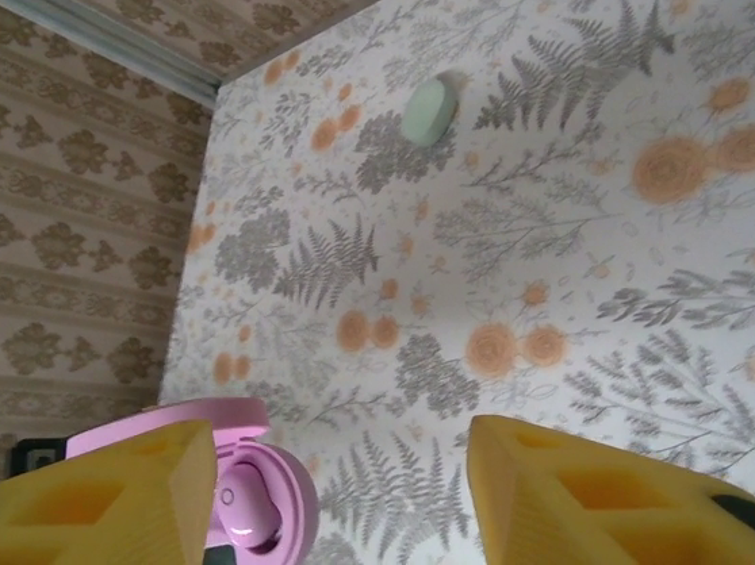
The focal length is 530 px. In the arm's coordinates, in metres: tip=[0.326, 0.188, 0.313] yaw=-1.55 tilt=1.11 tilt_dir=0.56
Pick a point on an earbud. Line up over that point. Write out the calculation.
Earbud: pixel (248, 514)
Spot straight below the gripper: (737, 462)
Offset right in the image ~ -0.066 m
Offset up in the image ~ -0.014 m
Image right, in the arm's axes = (cos(yaw), sin(yaw)) = (cos(-1.55), sin(-1.55)) = (0.021, -1.000)
Image up, in the arm's axes = (-sin(yaw), cos(yaw)) = (1.000, 0.021)
Move = offset right * image right + offset up * image up = -0.066 * (0.021, -1.000) + (-0.014) * (1.000, 0.021) = (-0.015, 0.066) m
Target = tip + move = (0.326, 0.188) + (-0.015, 0.066) = (0.311, 0.254) m
Length of the move = sqrt((-0.015)**2 + 0.066**2) = 0.068 m
Lined up to begin with (within 0.02 m)? 0.068 >= 0.02, so no
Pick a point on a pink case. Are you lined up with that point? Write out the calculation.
Pink case: pixel (240, 419)
Spot straight below the gripper: (737, 462)
Offset right in the image ~ -0.048 m
Offset up in the image ~ 0.009 m
Image right, in the arm's axes = (cos(yaw), sin(yaw)) = (cos(-1.55), sin(-1.55)) = (0.021, -1.000)
Image up, in the arm's axes = (-sin(yaw), cos(yaw)) = (1.000, 0.021)
Move = offset right * image right + offset up * image up = -0.048 * (0.021, -1.000) + 0.009 * (1.000, 0.021) = (0.008, 0.048) m
Target = tip + move = (0.326, 0.188) + (0.008, 0.048) = (0.334, 0.236) m
Length of the move = sqrt(0.008**2 + 0.048**2) = 0.049 m
Lined up (within 0.02 m)? 0.049 >= 0.02, so no
